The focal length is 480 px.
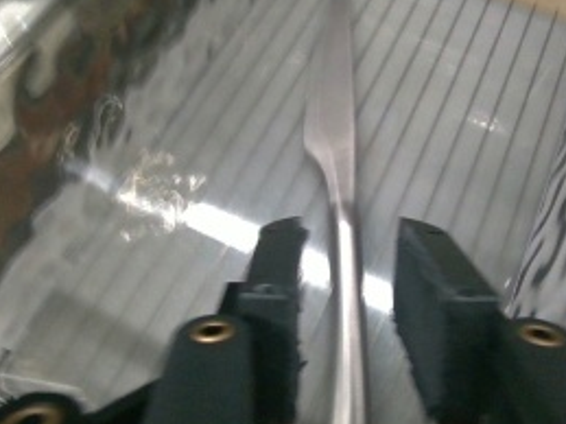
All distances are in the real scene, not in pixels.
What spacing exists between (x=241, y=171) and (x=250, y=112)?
28 millimetres

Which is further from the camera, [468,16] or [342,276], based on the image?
[468,16]

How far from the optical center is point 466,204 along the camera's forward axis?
0.18m

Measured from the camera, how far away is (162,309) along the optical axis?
0.17 m

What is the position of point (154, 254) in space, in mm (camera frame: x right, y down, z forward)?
(-47, 16, 175)

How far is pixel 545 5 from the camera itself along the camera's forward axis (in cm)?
22.0

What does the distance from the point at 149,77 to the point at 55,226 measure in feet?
0.24

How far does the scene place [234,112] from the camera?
19.9 centimetres

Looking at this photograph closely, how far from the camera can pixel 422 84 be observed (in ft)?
0.67

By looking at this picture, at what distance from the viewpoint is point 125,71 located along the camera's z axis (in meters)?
0.20

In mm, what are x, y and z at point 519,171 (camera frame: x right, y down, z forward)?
(95, -16, 187)

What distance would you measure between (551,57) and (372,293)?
0.14 m

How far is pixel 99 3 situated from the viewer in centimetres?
16.5

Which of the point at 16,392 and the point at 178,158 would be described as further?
the point at 178,158

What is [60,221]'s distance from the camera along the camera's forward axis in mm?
182

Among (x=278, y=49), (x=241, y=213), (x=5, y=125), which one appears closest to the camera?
(x=5, y=125)

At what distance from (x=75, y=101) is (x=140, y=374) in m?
0.10
